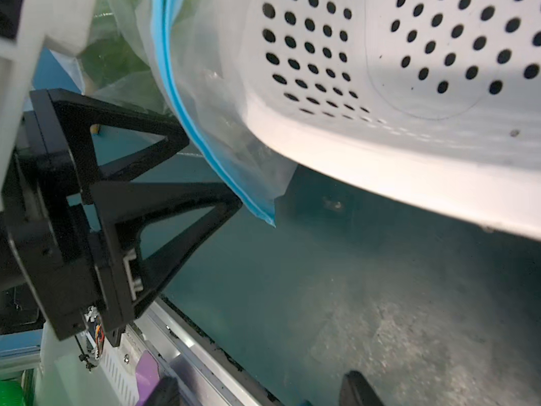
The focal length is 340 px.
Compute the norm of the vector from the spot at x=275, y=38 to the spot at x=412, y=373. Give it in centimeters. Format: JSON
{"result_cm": 16.2}
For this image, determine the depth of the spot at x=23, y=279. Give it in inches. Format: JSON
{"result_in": 6.0}
